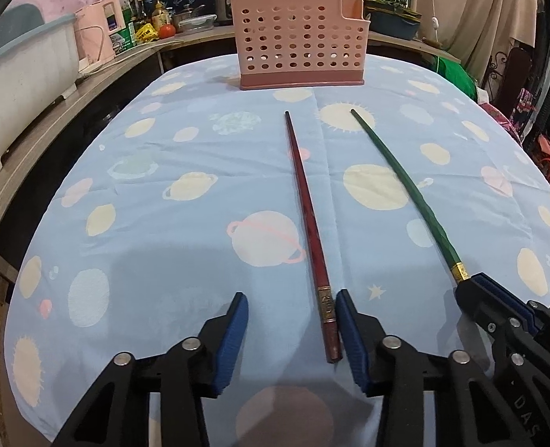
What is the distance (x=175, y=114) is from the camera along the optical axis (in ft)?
0.909

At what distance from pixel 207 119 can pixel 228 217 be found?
0.155 meters

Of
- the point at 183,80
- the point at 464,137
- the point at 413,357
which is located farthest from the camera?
the point at 183,80

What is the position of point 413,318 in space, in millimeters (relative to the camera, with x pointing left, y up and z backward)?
(-77, -53, -112)

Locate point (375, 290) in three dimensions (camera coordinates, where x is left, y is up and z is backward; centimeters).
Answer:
(-5.6, -3.8, -12.5)

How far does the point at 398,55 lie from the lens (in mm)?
709

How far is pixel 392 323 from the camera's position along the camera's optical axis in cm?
11.2

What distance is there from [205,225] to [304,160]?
9.6 centimetres

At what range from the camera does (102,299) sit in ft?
0.428

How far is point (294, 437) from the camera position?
8.1cm

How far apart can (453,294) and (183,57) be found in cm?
99.4

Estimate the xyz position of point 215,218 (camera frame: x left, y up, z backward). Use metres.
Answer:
(0.041, 0.004, -0.165)

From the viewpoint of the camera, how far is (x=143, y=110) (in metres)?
0.306

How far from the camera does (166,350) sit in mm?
112

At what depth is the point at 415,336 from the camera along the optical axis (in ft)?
0.346

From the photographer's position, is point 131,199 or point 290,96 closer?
point 131,199

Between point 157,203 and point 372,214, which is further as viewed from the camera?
point 157,203

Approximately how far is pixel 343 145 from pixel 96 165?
0.915ft

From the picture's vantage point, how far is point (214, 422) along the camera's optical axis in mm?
87

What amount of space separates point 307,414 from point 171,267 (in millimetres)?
116

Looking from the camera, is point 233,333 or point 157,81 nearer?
point 233,333

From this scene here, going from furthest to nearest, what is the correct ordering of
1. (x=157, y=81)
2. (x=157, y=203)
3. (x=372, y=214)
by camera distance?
1. (x=157, y=81)
2. (x=157, y=203)
3. (x=372, y=214)

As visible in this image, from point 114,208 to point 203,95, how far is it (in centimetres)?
21.6
